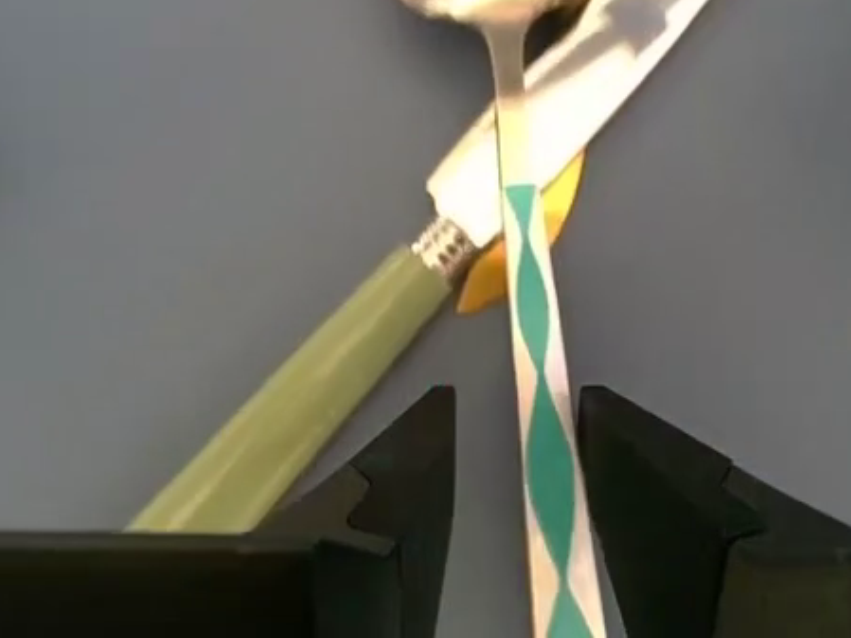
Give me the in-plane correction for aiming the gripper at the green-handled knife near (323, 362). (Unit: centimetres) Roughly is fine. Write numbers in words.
Four centimetres left / zero centimetres up.

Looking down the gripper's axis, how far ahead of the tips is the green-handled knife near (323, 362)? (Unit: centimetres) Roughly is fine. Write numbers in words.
One centimetre.

